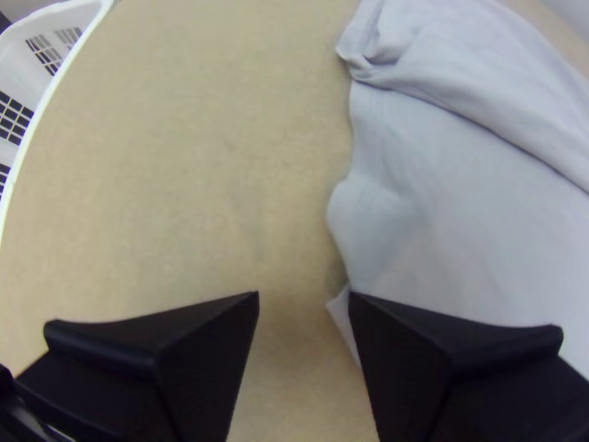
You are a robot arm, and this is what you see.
Say the depth of the point at (281, 184). (Unit: inches) No need to be exact.
Answer:
5 in
How far from the point at (281, 184) is the point at (465, 200) (inches)? No need to be exact.
Answer:
4 in
How far do you reckon the point at (313, 86) is from the point at (257, 23) (inches)? No need to be exact.
Answer:
3 in
Tell me the distance between the point at (530, 271) and the point at (447, 112). (Unit: inches) No need to be exact.
Answer:
4 in
